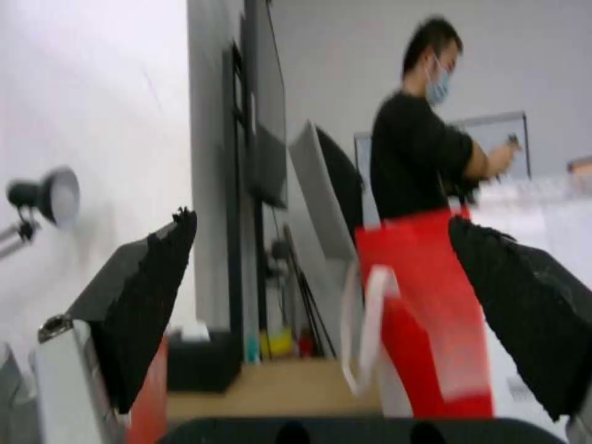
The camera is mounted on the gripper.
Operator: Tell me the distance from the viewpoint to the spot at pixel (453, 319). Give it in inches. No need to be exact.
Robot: 12 in
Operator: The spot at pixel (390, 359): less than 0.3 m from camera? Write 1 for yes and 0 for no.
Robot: 0
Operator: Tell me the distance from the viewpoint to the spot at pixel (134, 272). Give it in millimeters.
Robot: 81 mm
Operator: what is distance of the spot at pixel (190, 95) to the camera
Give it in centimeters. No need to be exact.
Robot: 96 cm
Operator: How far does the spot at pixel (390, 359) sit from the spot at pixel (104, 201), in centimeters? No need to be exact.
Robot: 96 cm
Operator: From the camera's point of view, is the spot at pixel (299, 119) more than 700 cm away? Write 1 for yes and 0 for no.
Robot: 0
